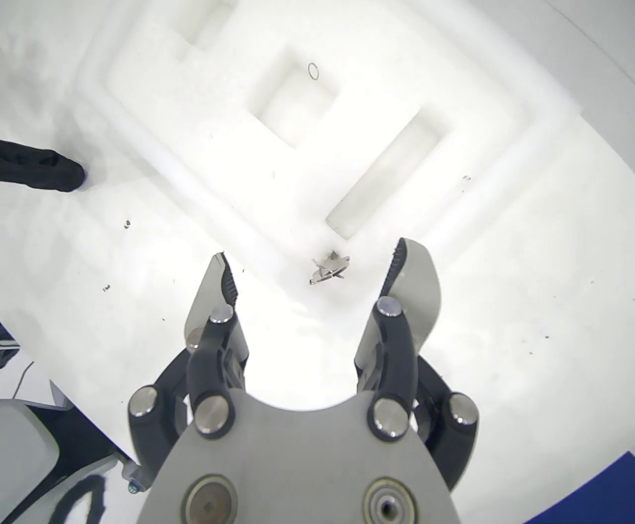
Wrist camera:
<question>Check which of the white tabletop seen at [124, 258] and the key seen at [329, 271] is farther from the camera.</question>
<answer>That would be the white tabletop.</answer>
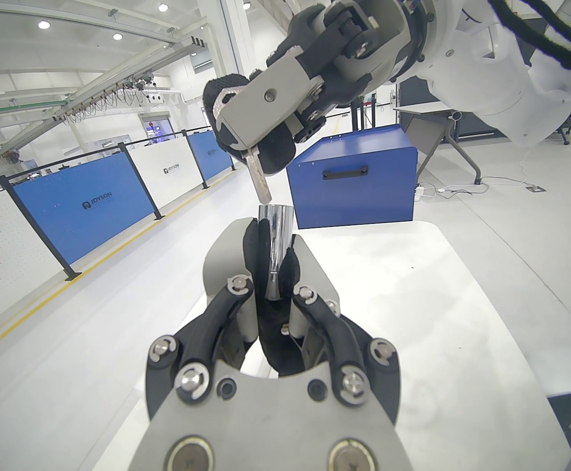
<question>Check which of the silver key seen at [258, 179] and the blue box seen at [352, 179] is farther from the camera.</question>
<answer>That would be the blue box.</answer>
